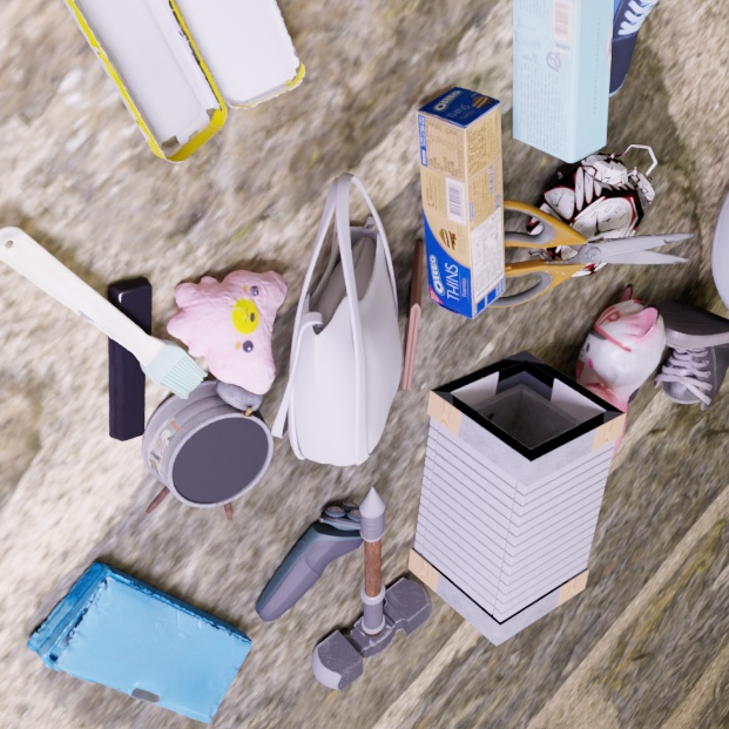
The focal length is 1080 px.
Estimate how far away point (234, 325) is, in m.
0.81
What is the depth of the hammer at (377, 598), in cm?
108.3
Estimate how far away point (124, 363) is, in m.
0.81
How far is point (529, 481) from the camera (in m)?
1.09
